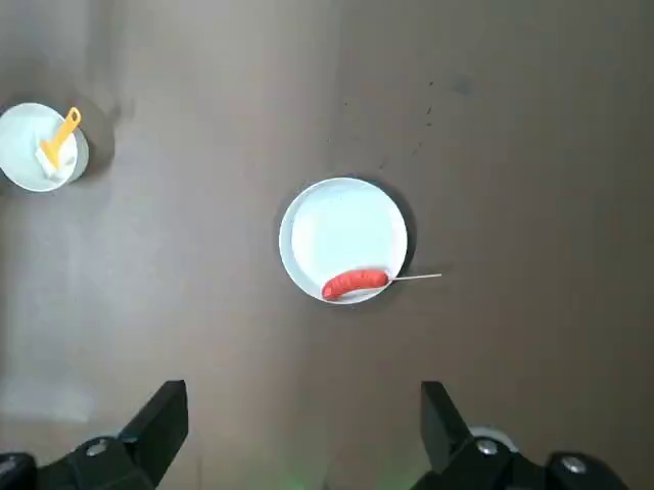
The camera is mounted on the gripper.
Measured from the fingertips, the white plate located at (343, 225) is 17.1 in away.
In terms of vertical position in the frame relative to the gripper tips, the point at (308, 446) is further down.
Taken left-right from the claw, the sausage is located 1.4 in right.
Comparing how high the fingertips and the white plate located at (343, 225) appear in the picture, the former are lower.
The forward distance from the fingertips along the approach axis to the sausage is 16.2 in.
